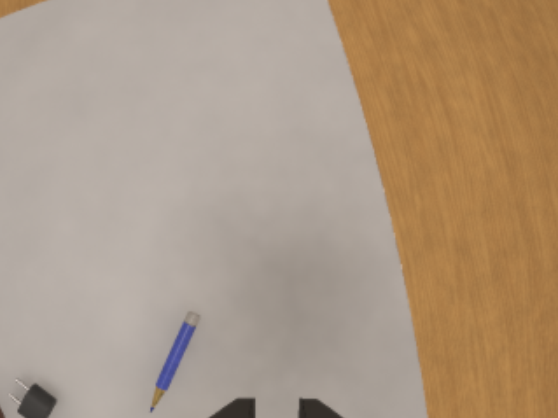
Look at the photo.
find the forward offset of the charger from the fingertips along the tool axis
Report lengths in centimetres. Around 16.6 centimeters.
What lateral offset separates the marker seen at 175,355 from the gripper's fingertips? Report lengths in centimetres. Left: 8.8 centimeters.
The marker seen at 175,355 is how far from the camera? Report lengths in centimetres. Around 33.8 centimeters.
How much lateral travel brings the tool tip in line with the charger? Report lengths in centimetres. Left: 22.0 centimeters.
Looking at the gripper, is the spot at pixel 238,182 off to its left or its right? Left.
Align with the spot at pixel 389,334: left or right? Right.
